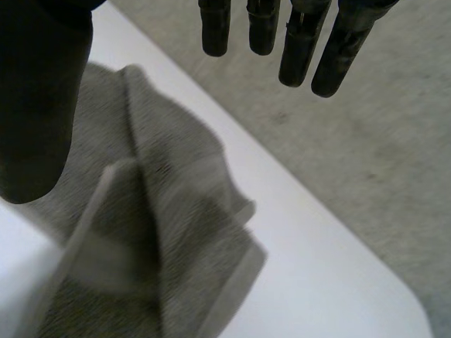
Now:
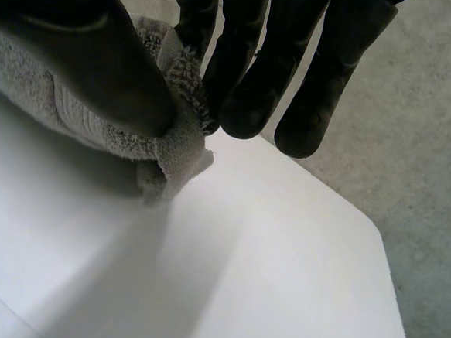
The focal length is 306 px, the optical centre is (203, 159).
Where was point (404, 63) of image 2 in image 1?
[444, 256]
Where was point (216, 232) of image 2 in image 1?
out of view
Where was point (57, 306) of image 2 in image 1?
out of view
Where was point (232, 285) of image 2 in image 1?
out of view
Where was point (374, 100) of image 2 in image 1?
[417, 287]
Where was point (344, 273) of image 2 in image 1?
out of view
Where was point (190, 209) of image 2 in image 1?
out of view
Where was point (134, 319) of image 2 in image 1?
out of view
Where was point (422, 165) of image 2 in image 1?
out of view
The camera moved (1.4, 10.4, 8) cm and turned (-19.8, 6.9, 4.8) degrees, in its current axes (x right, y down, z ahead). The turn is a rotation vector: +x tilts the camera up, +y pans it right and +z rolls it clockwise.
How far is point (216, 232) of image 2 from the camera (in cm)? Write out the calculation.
In image 1: out of view, so can't triangulate
Depth by eye: about 33.6 cm
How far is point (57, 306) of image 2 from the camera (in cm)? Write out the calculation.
In image 1: out of view, so can't triangulate
Depth by eye: about 20.1 cm
